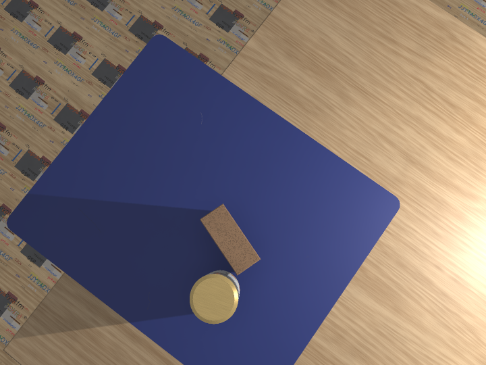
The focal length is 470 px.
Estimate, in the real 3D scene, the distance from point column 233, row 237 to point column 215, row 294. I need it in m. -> Approximately 0.069 meters.
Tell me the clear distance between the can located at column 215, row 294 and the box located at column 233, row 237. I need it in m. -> Approximately 0.008 meters.
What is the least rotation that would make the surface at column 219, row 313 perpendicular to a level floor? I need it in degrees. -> Approximately 90 deg.
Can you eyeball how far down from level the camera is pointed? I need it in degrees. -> Approximately 81 deg.
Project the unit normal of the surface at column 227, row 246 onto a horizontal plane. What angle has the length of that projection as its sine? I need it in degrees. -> Approximately 0 deg.
